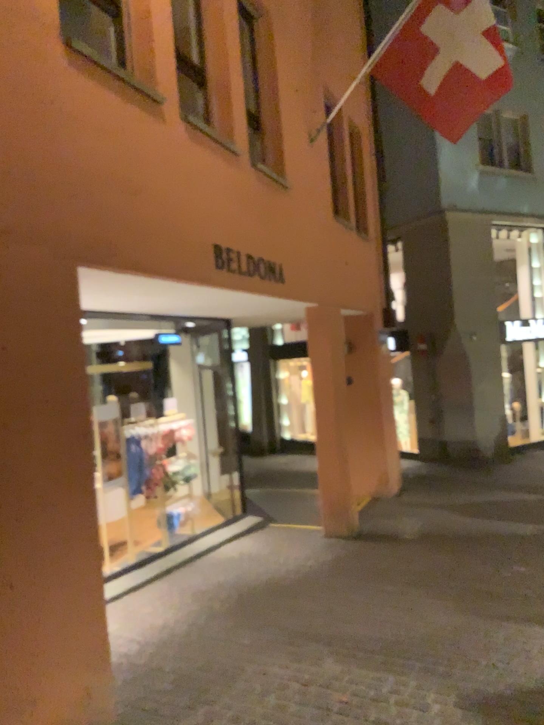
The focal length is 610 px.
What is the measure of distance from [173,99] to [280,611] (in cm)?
351

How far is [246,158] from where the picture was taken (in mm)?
4664

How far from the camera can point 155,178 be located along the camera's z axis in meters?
3.40

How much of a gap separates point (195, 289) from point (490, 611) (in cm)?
304

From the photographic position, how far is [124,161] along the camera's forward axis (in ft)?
10.3

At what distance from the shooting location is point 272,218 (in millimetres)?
4871

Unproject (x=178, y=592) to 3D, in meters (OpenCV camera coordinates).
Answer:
(-0.72, 1.86, 4.80)

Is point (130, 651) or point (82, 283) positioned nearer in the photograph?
point (82, 283)

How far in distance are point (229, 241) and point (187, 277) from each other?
0.63m

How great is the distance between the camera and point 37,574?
235cm

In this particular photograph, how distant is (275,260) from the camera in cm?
485

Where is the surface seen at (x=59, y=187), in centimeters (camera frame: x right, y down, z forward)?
(-91, -73, 265)

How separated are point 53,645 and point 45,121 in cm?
214

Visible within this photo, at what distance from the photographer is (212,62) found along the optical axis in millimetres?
4531

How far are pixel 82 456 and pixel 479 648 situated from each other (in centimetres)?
271

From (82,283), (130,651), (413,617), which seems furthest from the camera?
(413,617)

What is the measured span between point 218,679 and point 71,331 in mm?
2109

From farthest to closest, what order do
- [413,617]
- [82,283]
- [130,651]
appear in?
[413,617] → [130,651] → [82,283]

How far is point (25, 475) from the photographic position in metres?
2.37

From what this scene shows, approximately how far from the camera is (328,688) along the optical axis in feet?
10.7

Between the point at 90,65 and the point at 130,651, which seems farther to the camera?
the point at 130,651

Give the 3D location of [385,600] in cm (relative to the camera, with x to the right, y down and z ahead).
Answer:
(86, 184, 458)
